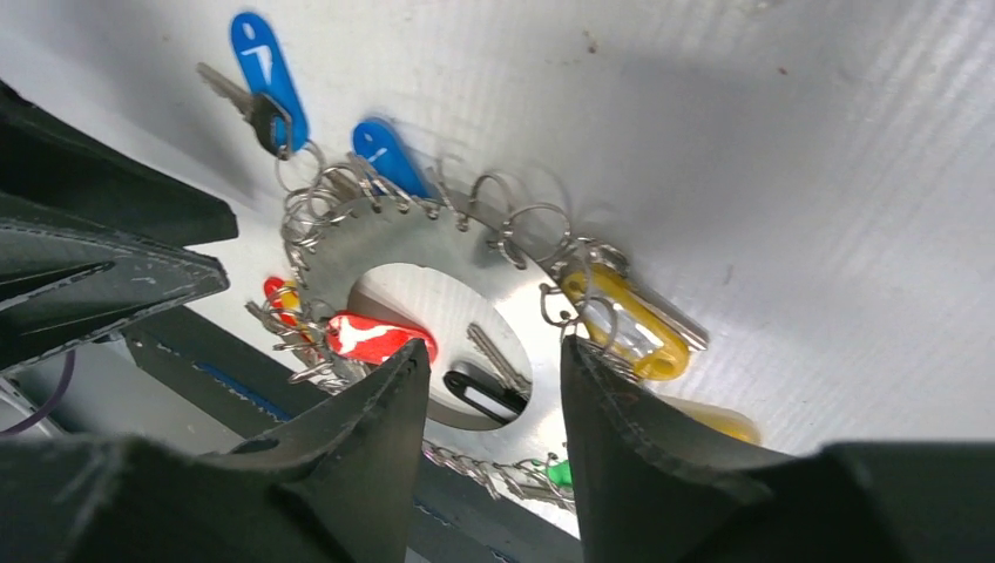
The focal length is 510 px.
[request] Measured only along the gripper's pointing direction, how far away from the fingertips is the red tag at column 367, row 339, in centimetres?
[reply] 3.7 cm
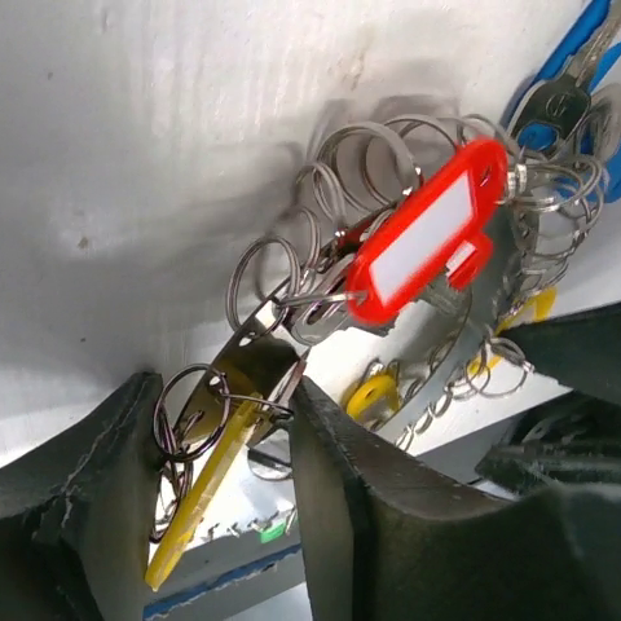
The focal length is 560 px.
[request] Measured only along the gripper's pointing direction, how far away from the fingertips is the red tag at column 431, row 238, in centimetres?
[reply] 1.5 cm
